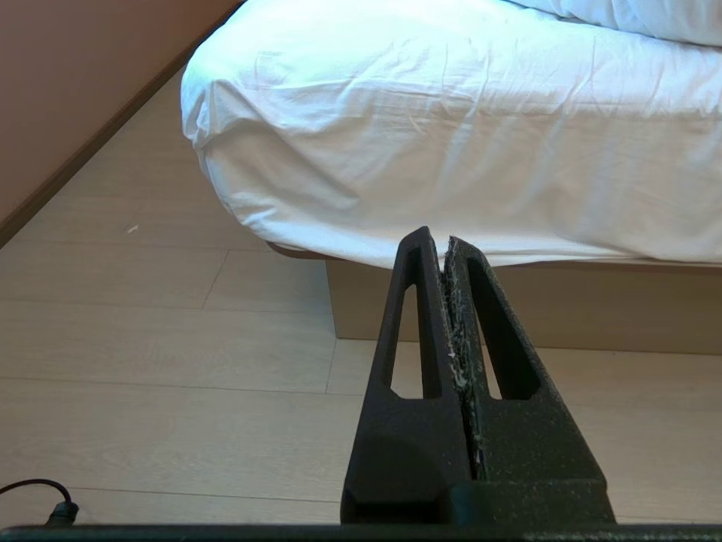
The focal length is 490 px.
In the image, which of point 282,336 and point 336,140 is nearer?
point 336,140

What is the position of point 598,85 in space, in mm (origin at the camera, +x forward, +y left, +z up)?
(582, -296, 232)

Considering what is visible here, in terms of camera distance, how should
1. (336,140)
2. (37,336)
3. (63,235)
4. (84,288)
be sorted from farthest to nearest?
1. (63,235)
2. (84,288)
3. (37,336)
4. (336,140)

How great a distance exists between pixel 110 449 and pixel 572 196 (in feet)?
2.841

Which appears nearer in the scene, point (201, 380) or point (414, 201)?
point (414, 201)

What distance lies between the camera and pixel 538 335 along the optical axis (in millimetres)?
946

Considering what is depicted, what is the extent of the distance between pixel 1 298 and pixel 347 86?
0.991 m

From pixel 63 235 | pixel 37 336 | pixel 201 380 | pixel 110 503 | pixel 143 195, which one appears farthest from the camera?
pixel 143 195

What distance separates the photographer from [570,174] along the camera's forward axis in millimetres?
637

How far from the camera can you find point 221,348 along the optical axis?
1020 mm

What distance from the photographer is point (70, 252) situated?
4.133 ft

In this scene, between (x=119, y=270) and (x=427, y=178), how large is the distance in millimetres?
856

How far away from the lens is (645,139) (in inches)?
23.26

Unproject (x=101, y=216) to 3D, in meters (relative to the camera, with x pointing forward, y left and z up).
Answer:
(1.359, 0.682, 0.144)

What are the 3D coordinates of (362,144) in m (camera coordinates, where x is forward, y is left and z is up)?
(0.654, -0.004, 0.168)

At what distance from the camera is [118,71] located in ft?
5.591

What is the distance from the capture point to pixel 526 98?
59.3 cm

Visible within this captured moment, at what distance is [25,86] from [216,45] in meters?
0.959

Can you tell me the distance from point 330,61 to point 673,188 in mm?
489

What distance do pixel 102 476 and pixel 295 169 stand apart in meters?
0.611

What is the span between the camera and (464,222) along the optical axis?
706mm

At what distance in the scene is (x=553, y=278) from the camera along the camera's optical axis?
840mm

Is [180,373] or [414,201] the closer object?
[414,201]
